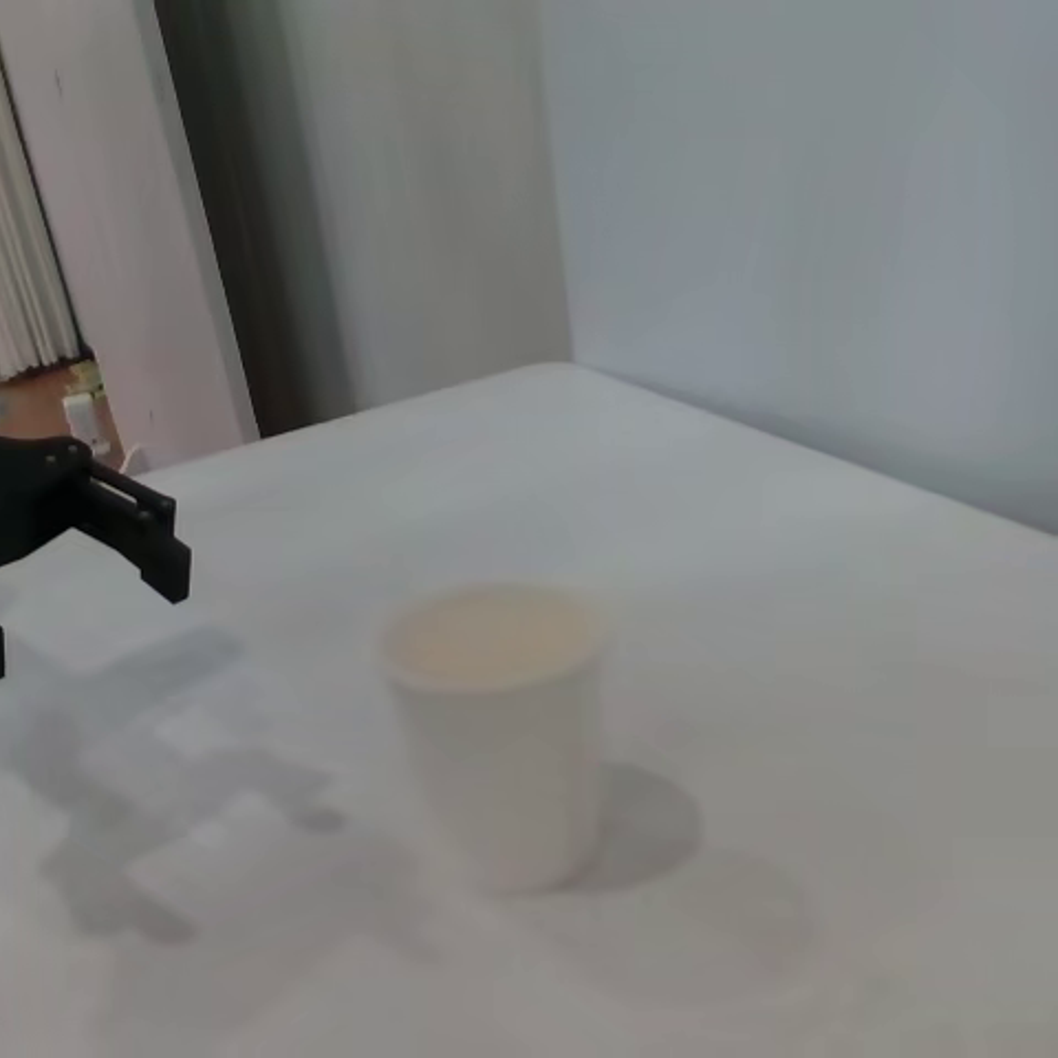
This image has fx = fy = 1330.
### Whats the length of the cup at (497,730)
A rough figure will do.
I'd say 10 cm.

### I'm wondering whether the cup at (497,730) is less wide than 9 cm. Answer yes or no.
yes

